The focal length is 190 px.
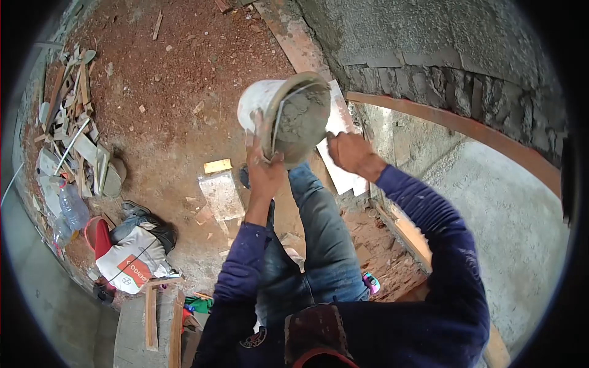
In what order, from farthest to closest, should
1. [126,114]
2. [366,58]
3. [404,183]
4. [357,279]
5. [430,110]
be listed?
1. [126,114]
2. [366,58]
3. [357,279]
4. [430,110]
5. [404,183]

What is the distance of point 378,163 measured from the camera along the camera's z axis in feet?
1.184

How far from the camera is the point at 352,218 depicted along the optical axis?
1443 millimetres

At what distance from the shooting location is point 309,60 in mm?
788

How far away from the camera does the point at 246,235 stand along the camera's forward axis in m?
0.336

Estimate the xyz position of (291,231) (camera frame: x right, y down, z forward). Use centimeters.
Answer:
(2.6, 36.0, 130.3)

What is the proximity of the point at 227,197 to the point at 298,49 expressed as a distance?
2.925 ft

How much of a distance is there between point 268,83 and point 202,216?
1.027 meters

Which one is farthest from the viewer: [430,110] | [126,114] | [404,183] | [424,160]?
[424,160]

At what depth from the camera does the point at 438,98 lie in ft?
1.125

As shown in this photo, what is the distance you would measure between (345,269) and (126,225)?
1.292 m

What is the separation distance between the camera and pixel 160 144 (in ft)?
2.897

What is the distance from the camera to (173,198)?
1074 mm

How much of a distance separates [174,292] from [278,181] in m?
1.928

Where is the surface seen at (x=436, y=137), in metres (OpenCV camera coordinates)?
(1.330, -0.381, 1.257)

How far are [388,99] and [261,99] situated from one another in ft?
1.451

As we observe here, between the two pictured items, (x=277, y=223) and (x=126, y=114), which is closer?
(x=126, y=114)

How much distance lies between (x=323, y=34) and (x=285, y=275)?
3.159 ft

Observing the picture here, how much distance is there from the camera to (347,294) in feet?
1.413

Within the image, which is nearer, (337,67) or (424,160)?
(337,67)

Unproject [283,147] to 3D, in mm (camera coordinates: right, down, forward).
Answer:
(-13, -94, 530)

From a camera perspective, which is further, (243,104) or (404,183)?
(243,104)

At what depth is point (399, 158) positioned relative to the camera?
4.054 feet
